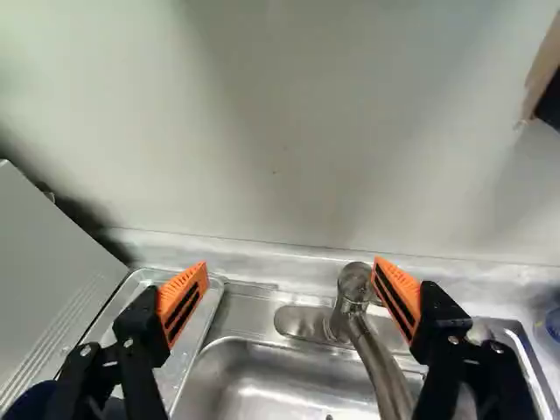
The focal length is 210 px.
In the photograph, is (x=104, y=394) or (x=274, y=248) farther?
(x=274, y=248)

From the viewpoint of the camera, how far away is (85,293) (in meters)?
0.385

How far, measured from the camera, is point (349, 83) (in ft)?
0.672

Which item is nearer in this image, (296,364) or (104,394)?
(104,394)

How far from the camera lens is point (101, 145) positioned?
31.6 cm

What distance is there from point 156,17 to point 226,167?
16.6 centimetres

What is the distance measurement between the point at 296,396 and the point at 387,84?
0.603 metres

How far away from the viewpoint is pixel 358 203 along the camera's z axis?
12.26 inches

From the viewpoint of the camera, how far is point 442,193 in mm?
275

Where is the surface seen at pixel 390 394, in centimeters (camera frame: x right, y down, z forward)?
(8.5, 14.5, 17.0)

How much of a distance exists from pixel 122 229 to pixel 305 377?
0.537 m

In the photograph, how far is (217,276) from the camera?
475mm

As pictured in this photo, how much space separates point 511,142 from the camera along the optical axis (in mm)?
215

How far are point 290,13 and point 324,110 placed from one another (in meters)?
0.085

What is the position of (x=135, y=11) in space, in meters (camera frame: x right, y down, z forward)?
(-0.144, -0.195, 0.190)

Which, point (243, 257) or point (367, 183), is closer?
point (367, 183)

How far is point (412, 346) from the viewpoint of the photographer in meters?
0.121
